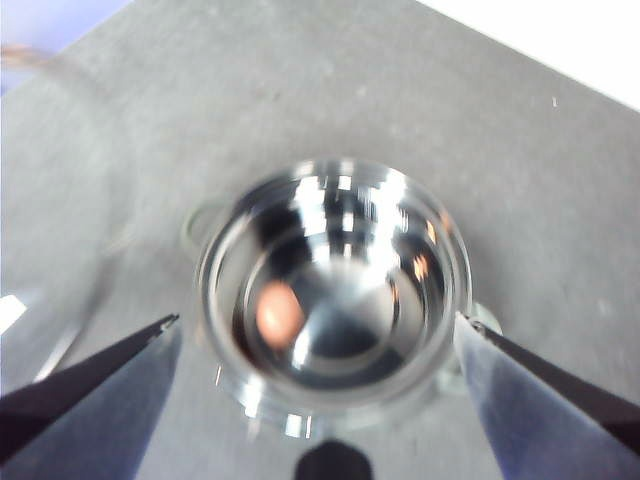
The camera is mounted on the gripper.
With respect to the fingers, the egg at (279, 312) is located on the left.
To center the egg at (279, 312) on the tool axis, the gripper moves 47 millimetres to the left and 155 millimetres down.
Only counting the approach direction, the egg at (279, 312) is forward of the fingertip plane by 269 millimetres.
